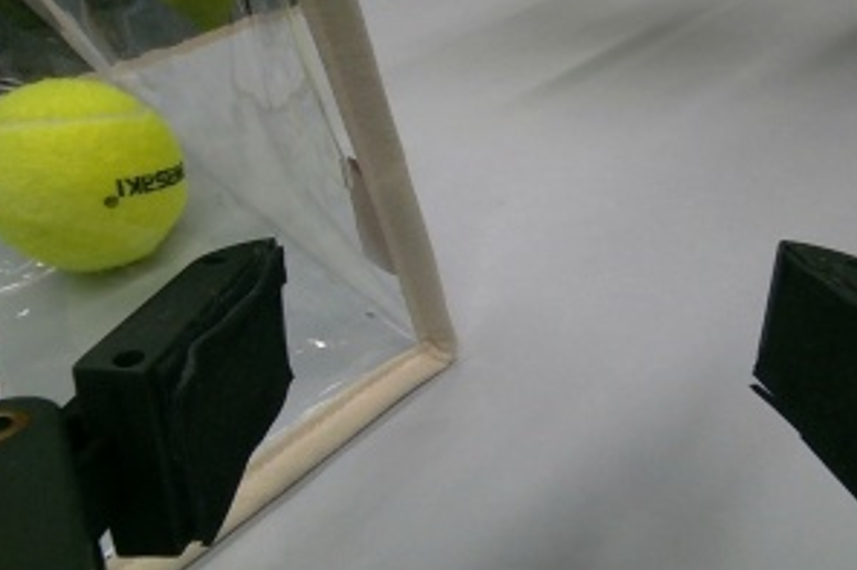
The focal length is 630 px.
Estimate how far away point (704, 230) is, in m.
0.221
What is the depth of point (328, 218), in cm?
22.2
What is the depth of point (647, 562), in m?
0.135
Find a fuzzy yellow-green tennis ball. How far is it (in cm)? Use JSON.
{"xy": [73, 157], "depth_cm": 20.0}
